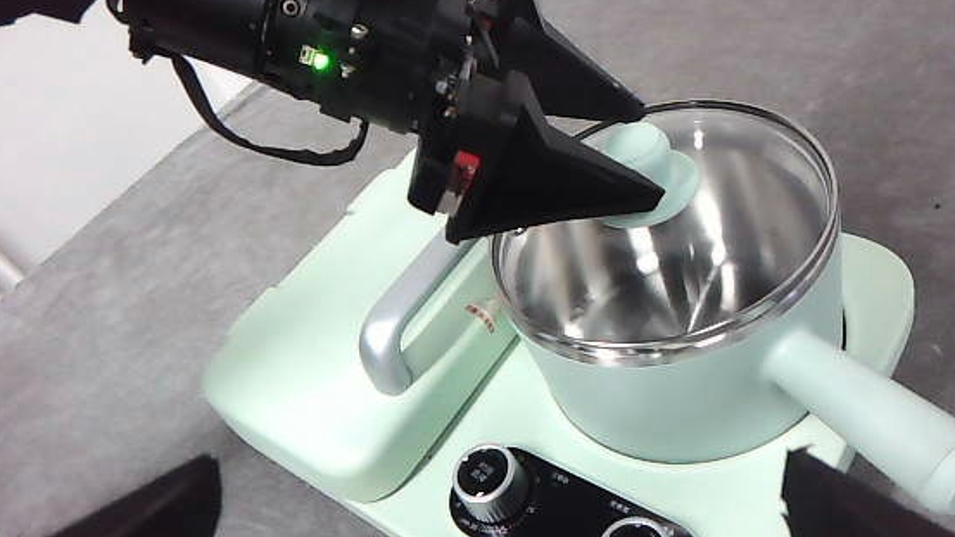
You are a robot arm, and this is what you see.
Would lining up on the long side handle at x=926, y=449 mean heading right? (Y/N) Y
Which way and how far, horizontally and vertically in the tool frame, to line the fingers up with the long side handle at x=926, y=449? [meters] right 0.142 m and down 0.073 m
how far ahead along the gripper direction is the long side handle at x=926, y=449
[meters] 0.122 m
